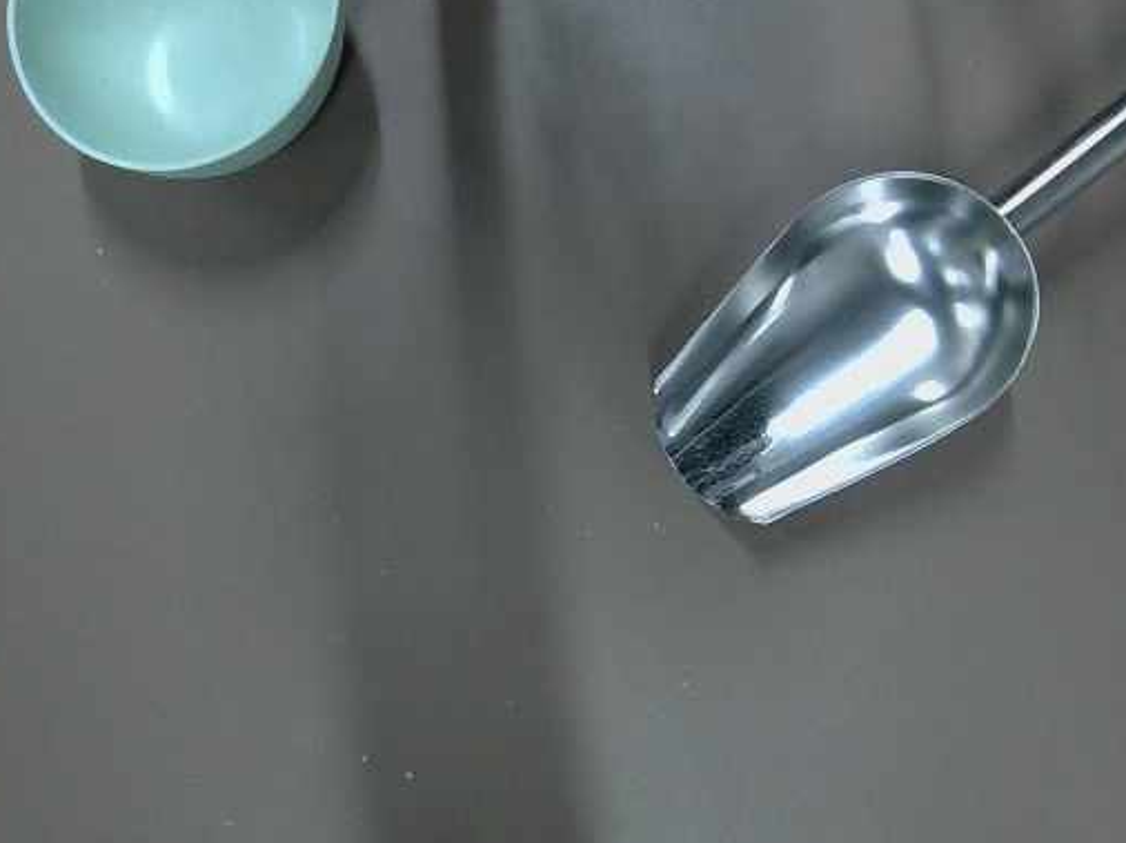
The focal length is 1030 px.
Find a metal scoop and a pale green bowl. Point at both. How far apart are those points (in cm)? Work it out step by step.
Metal scoop: pixel (880, 323), depth ≈ 39.1 cm
Pale green bowl: pixel (176, 41), depth ≈ 45.0 cm
Difference in the image plane ≈ 31.7 cm
Depth difference = 45.0 − 39.1 = 5.9 cm
Straight-line distance = √(difference in the image plane² + depth difference²) = √(31.7² + 5.9²) = 32.2 cm
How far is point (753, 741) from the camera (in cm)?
41.2
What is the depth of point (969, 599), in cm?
40.7
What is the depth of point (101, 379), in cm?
45.1
